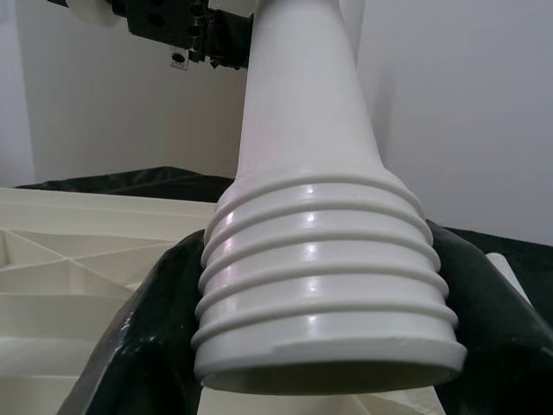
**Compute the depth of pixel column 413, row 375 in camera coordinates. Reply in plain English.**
6.0 centimetres from the camera.

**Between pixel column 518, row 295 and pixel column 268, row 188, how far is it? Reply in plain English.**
4.9 centimetres

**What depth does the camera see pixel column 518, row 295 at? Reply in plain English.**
The depth is 6.2 centimetres.

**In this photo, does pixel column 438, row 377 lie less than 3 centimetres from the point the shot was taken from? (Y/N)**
N

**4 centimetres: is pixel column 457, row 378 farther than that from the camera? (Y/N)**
Y

